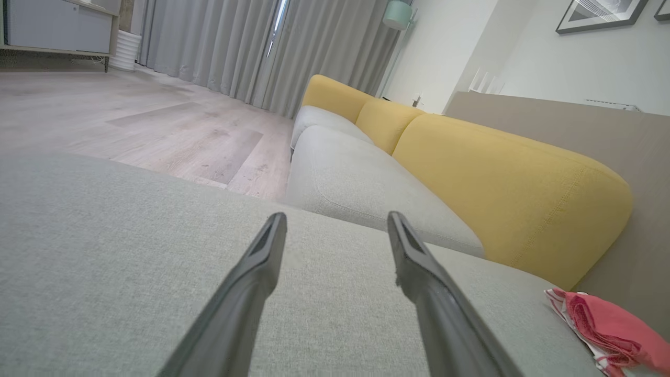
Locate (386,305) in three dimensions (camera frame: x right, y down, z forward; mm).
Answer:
(56, 113, 272)

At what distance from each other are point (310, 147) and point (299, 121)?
91.1cm

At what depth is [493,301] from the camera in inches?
14.24

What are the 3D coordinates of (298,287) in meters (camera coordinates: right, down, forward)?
(-0.035, 0.086, 0.249)

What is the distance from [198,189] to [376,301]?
28.2cm

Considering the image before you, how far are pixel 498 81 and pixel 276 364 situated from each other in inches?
83.98

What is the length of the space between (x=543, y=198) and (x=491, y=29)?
1.510m

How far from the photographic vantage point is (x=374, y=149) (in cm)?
135.7

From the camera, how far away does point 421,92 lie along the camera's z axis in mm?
2208

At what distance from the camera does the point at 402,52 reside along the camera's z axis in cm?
294.3

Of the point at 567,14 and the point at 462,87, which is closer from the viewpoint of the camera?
the point at 567,14

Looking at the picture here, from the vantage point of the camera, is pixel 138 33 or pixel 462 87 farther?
pixel 138 33

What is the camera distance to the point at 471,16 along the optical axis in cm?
179.2

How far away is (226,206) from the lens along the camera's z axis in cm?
34.4

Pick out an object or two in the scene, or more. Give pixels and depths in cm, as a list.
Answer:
- garment (607, 326): 33.7 cm

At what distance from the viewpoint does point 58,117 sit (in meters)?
1.130

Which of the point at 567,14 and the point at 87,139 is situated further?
the point at 567,14

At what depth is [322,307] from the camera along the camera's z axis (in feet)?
0.780
